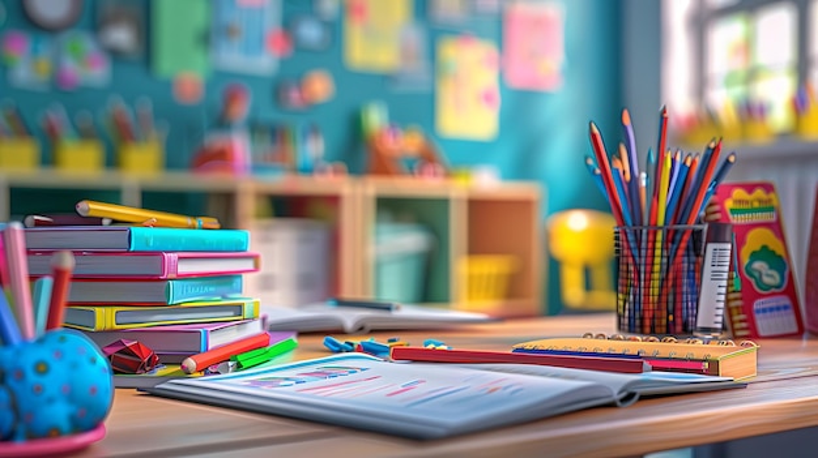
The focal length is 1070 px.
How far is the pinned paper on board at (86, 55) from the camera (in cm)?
353.9
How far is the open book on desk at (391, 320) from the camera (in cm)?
132.3
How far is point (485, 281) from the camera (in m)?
4.141
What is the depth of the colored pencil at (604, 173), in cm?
112.3
